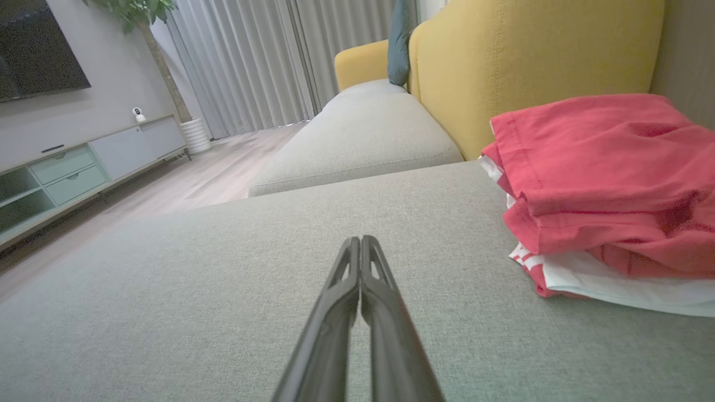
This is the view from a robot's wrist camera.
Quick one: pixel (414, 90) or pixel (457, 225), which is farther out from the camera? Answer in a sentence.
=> That would be pixel (414, 90).
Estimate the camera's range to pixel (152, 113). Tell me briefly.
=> 296.1 centimeters, roughly.
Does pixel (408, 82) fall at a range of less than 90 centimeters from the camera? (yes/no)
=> No.
